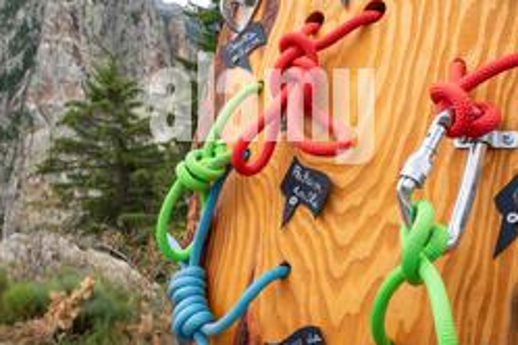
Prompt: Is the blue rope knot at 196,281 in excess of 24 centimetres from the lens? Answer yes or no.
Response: Yes

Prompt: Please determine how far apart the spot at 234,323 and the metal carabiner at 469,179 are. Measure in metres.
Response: 0.244 metres

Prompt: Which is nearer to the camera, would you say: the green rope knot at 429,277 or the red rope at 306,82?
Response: The green rope knot

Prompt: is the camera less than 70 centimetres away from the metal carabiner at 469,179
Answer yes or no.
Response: Yes

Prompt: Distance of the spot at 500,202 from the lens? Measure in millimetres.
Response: 389 millimetres

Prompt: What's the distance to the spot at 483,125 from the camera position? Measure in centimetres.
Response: 39.9 centimetres

